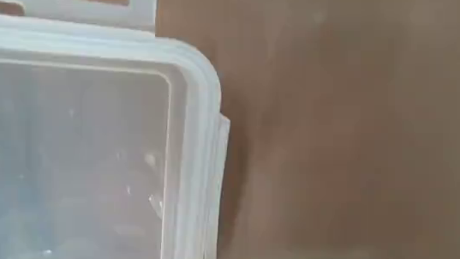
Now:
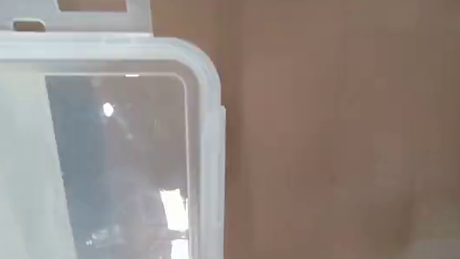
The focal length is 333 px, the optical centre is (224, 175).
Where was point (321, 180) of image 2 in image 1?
[273, 240]
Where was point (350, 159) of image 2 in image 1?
[318, 217]
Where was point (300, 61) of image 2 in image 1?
[251, 67]
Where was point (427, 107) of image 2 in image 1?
[442, 157]
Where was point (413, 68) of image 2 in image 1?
[430, 97]
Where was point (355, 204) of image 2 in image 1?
out of view
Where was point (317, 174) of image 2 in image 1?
[267, 232]
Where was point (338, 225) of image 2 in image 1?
out of view
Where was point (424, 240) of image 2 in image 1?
out of view
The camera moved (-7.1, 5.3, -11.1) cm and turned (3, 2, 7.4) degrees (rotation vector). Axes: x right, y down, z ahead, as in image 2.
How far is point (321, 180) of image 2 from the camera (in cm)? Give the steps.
Same point in image 1: (273, 240)
Lens distortion: small
Corrected for the turn = (273, 240) rotated by (-3, -2, -7.4) degrees = (271, 252)
Disparity in y = 252 - 180 = 72 px
Pixels from centre = 252 - 175 = 77 px
Depth = (focal length · move down - pixels from centre · move ahead) / disparity = (333 · 5.3 - 77 · (-11.1)) / 72 = (1764.9 - (-854.7)) / 72 = 2619.6 / 72 = 36.4 cm
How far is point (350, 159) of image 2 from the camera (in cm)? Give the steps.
Same point in image 1: (318, 217)
Lens distortion: small
Corrected for the turn = (318, 217) rotated by (-3, -2, -7.4) degrees = (312, 223)
Disparity in y = 223 - 159 = 64 px
Pixels from centre = 223 - 175 = 48 px
Depth = (focal length · move down - pixels from centre · move ahead) / disparity = (333 · 5.3 - 48 · (-11.1)) / 64 = (1764.9 - (-532.8)) / 64 = 2297.7 / 64 = 35.9 cm
